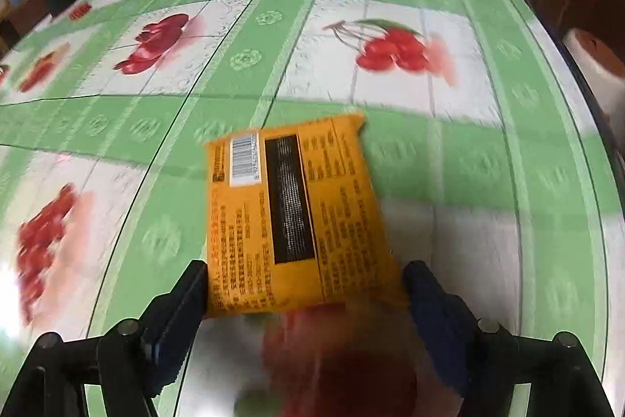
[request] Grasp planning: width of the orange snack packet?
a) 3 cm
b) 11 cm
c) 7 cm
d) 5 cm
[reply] c)
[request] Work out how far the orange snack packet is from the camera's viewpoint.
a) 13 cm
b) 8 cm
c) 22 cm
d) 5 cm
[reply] a)
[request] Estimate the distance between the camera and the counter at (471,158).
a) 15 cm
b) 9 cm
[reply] a)
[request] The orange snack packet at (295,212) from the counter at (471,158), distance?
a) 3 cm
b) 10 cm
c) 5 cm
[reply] b)
